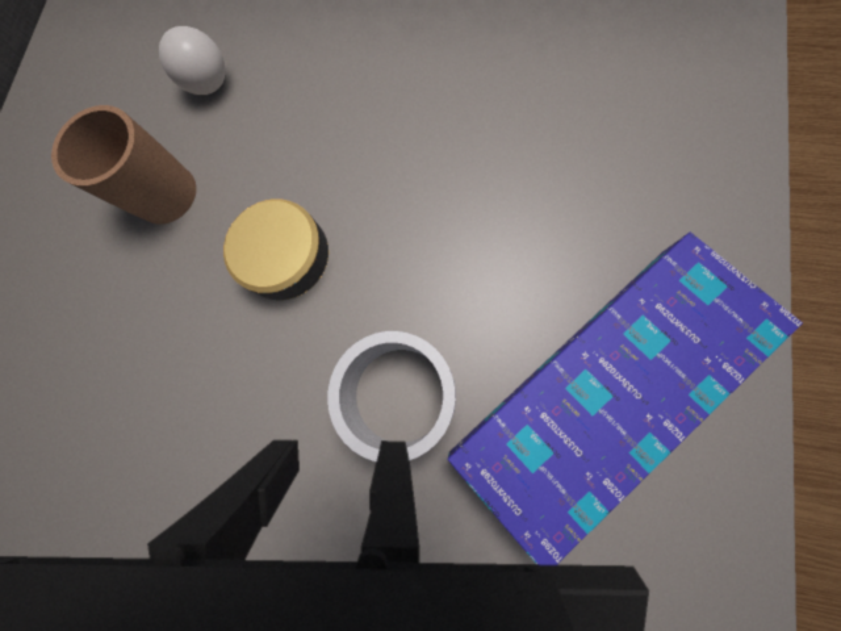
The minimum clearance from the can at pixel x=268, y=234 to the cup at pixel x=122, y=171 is 73 mm.
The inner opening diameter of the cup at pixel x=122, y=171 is 63 mm.
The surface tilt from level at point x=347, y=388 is 90 deg.
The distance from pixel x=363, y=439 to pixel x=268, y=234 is 187 mm.
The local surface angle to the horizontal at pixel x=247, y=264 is 0 deg.
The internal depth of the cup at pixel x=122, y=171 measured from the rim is 76 mm.
